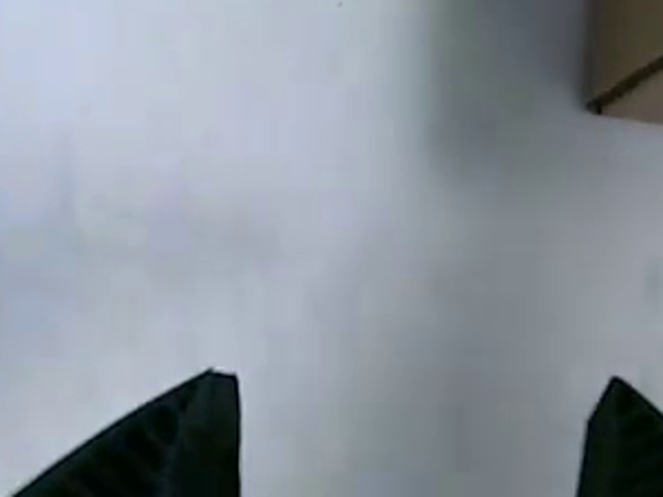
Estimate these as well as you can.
(1) Looking at this photo, what's the depth of the spot at (655, 168)?
Solution: 201 millimeters
(2) Estimate the distance between the camera and the spot at (465, 250).
Solution: 189 millimeters
(3) What's the camera's distance to the spot at (146, 91)?
Solution: 179 millimeters
(4) How far apart are the spot at (54, 436) and the spot at (655, 168) in real space, point to point?
Solution: 124 millimeters
(5) Give me the range from the camera to the spot at (259, 29).
Solution: 185 millimeters
(6) Depth estimate for the spot at (54, 436), please.
Solution: 167 millimeters
